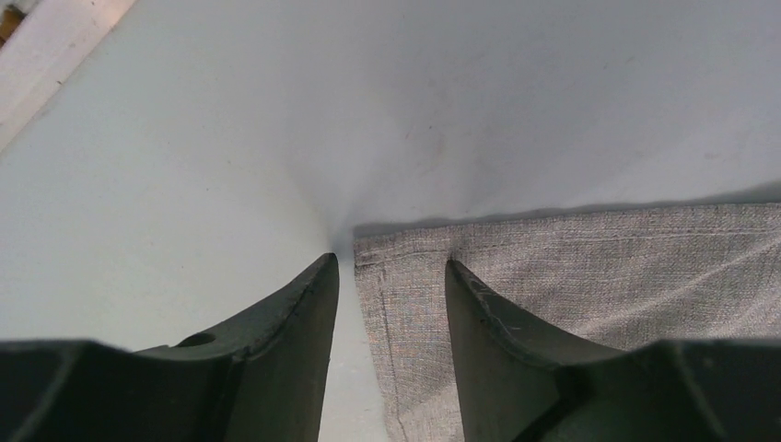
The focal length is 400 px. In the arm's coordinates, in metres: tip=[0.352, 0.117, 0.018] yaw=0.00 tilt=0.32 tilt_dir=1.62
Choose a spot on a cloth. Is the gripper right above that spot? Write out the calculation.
Cloth: pixel (635, 276)
Going straight down, the gripper lands at: (388, 262)
Offset right in the image ~ 0.096 m
Offset up in the image ~ -0.006 m
Image right, in the arm's axes = (cos(yaw), sin(yaw)) = (cos(0.00), sin(0.00)) = (1.000, 0.000)
Image up, in the arm's axes = (-sin(yaw), cos(yaw)) = (0.000, 1.000)
Move = offset right * image right + offset up * image up = 0.096 * (1.000, 0.000) + (-0.006) * (0.000, 1.000) = (0.096, -0.006) m
Target = tip + move = (0.352, 0.117) + (0.096, -0.006) = (0.448, 0.111) m
Distance to move = sqrt(0.096**2 + (-0.006)**2) = 0.096 m
Lined up (within 0.02 m)? 0.096 >= 0.02, so no
